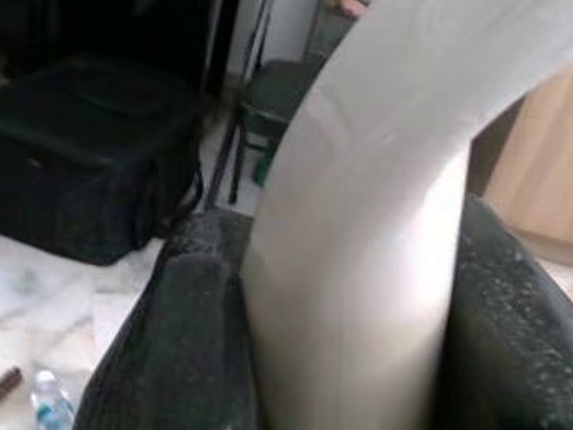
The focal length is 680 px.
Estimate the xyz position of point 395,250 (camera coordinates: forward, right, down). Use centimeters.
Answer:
(5.9, 0.9, 0.3)

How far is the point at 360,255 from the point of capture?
0.059 metres

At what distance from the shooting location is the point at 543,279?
7.2 centimetres

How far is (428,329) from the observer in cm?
6.5

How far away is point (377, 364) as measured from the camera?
0.211ft

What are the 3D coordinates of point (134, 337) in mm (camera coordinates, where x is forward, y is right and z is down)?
(63, -15, 12)

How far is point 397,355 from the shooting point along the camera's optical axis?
0.212 ft

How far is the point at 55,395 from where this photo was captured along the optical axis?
931mm

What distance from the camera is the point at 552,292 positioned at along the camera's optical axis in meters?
0.070

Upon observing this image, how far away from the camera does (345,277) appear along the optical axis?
60 millimetres

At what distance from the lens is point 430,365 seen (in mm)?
68
